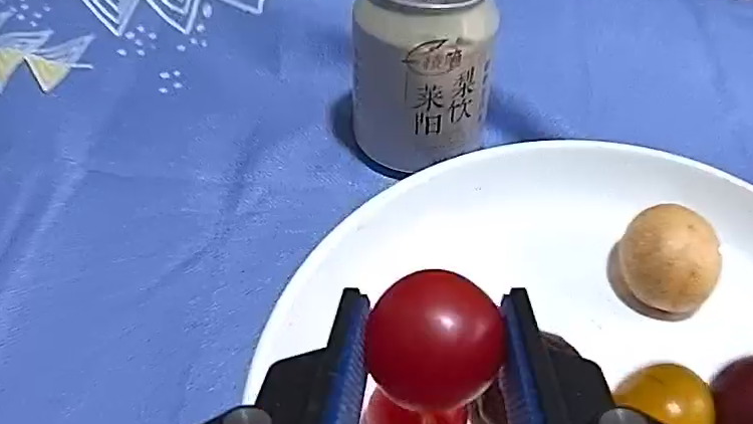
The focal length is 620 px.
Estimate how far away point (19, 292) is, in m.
0.22
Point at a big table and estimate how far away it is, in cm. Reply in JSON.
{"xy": [60, 199], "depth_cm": 26.1}
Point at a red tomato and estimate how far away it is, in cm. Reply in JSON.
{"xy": [437, 340], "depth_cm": 10.6}
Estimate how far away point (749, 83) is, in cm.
37.3
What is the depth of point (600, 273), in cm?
24.7
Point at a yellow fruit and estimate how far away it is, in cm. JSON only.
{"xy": [668, 400], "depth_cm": 16.9}
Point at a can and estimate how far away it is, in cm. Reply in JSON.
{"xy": [427, 73], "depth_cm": 25.5}
